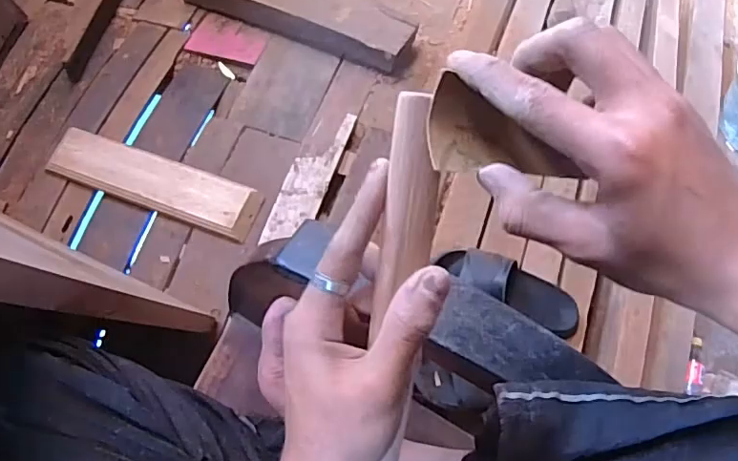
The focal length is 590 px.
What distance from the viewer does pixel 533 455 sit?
34.5 centimetres

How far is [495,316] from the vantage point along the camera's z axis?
1.325ft

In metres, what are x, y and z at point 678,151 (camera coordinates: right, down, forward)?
(0.117, -0.034, 0.203)

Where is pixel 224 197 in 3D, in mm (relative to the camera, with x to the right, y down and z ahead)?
(-272, -67, 1083)

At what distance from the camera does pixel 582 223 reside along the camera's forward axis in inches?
9.45

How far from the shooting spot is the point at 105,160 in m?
1.082

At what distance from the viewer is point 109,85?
119.8 cm

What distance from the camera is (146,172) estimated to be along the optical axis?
108.4 centimetres

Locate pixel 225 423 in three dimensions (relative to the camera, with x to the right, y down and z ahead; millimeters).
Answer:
(-133, 165, 493)

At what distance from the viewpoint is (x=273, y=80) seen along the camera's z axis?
1.248 m

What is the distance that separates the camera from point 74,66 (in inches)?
46.01

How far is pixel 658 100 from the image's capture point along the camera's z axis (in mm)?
210
